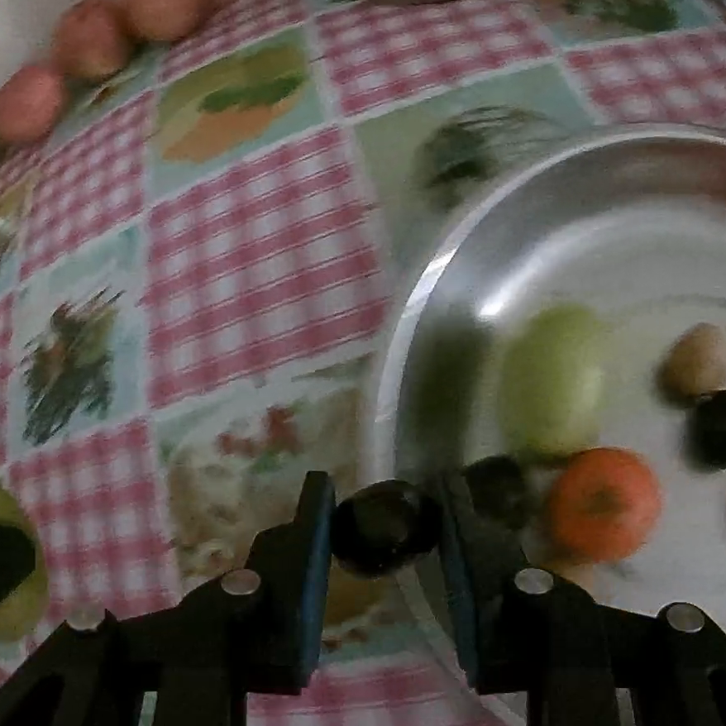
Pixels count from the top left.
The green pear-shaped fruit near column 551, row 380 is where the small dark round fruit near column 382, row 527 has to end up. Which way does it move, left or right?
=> right
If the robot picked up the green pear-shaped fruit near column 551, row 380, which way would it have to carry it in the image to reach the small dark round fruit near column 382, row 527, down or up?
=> down
